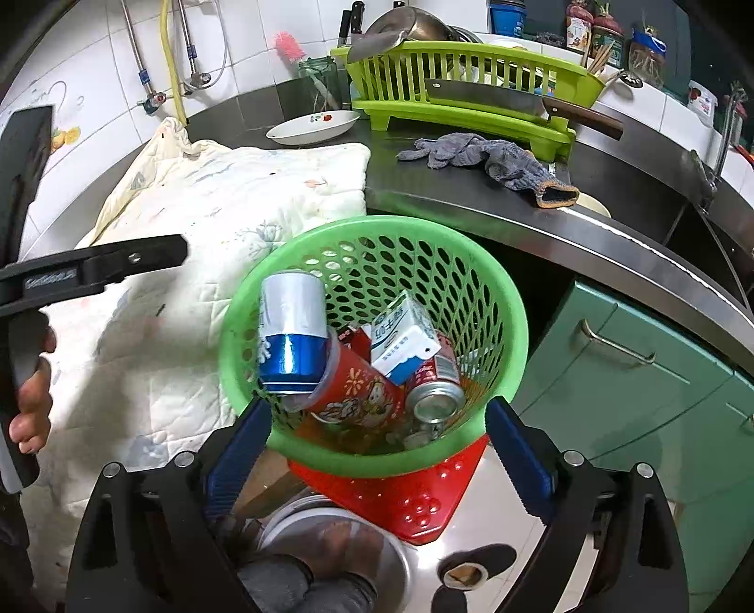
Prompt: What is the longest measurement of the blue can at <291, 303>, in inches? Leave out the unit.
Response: 4.4

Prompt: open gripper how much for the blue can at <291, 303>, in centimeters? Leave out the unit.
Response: 6.4

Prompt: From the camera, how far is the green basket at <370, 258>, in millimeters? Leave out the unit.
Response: 351

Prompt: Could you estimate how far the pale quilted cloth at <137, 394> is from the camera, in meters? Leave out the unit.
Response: 0.188

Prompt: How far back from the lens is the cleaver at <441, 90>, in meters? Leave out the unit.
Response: 0.326

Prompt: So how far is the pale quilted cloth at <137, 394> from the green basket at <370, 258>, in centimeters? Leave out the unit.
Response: 30.0

